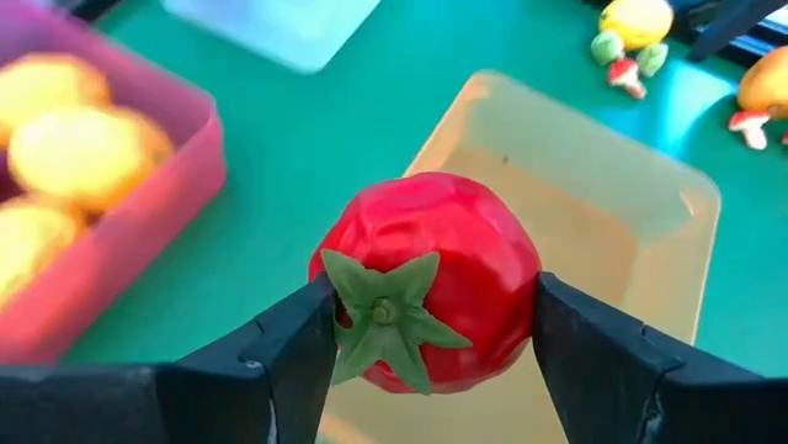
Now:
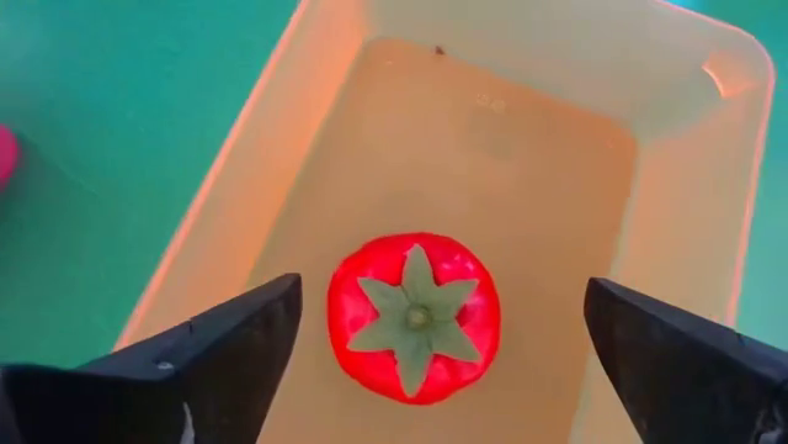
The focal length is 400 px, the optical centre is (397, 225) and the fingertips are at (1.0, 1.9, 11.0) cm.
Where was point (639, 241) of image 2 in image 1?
[637, 307]
